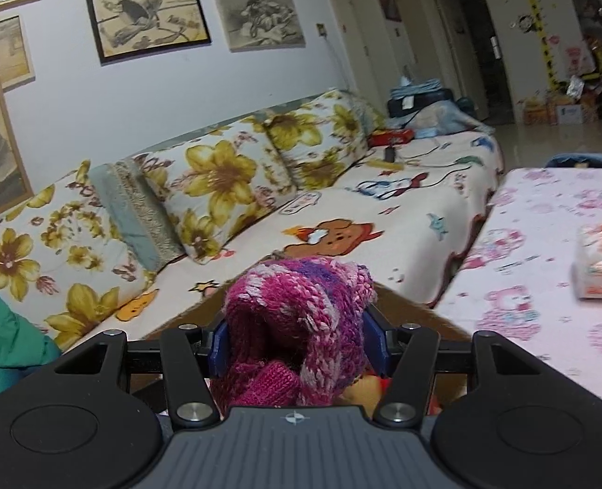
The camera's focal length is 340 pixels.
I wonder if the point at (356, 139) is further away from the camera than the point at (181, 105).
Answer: yes
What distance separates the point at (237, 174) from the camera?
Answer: roughly 40.9 in
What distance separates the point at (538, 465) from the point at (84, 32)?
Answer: roughly 54.8 in
